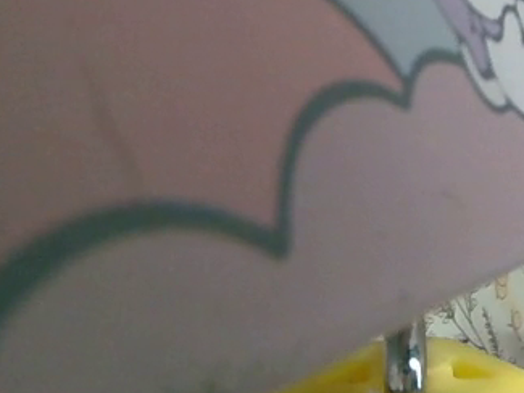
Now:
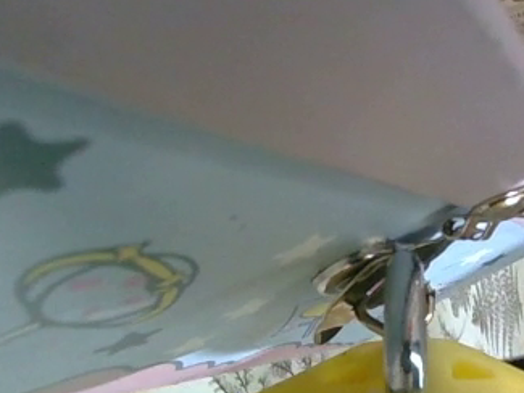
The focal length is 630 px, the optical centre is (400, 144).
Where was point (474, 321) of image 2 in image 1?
out of view
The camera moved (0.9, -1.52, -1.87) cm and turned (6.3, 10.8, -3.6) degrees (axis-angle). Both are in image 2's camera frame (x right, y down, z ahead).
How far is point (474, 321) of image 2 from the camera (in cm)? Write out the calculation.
Same point in image 1: out of view, so can't triangulate
Estimated depth ≈ 41.8 cm
